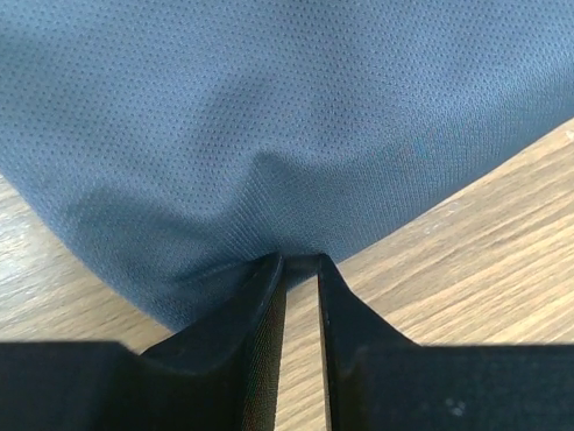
In the actual world, the spot at <34, 308> is how far from the grey cloth at <292, 75>?
100 mm.
How far does the grey cloth at <292, 75> lie from the point of view of this shot?
111 mm.
How much further away from here is the spot at <415, 273> than the spot at <34, 308>?
39 mm.
